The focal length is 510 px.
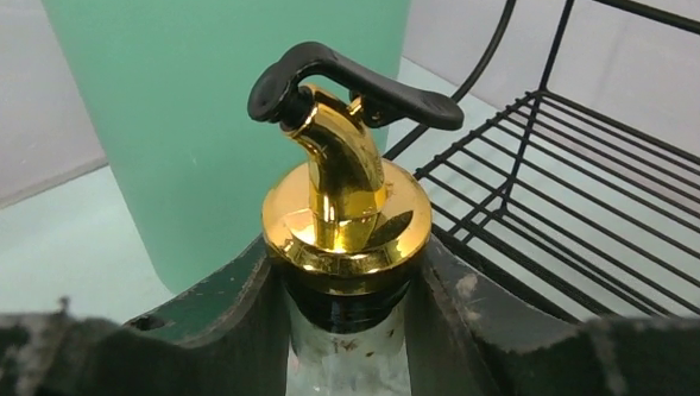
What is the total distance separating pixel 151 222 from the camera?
33.0cm

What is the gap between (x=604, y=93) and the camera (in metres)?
0.490

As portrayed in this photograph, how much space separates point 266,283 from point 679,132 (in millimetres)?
481

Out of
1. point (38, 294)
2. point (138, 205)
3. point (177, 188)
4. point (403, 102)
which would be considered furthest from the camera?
point (38, 294)

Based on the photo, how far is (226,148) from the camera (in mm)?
281

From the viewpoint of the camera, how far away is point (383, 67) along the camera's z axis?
0.296 m

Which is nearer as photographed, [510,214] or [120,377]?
[120,377]

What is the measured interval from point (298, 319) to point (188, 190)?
0.666 ft

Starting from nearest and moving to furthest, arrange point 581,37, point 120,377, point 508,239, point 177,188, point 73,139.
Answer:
1. point 120,377
2. point 177,188
3. point 508,239
4. point 581,37
5. point 73,139

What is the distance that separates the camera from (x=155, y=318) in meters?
0.079

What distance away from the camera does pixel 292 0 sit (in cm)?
23.3

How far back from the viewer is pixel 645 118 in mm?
472

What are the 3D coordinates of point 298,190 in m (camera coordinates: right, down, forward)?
(-0.011, -0.002, 0.106)

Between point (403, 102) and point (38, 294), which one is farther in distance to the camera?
point (38, 294)

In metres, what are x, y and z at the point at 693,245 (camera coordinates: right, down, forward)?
(0.304, 0.042, 0.452)

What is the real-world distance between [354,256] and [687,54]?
1.479 ft

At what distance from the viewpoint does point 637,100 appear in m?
0.471

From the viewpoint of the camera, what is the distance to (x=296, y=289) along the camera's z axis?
10.6 cm

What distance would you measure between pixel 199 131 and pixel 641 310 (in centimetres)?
35.1

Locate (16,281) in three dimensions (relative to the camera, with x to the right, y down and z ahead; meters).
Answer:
(-0.262, 0.065, 0.401)

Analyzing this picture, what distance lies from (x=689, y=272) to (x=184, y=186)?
40.9 centimetres

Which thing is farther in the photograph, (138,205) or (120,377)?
(138,205)

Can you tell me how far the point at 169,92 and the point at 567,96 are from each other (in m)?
0.421
